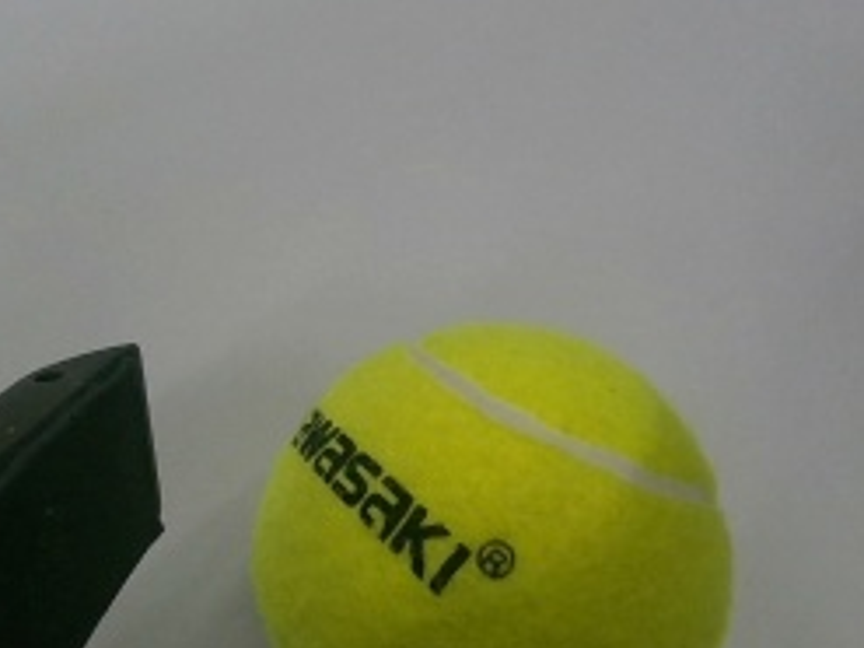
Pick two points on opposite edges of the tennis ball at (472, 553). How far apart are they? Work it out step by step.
Physical size ≈ 6.0 cm
Opposite edges: (253, 553), (729, 553)
Size in the image = 729 - 253 = 476 px
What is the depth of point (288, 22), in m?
0.191
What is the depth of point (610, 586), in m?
0.082
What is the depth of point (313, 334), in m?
0.157
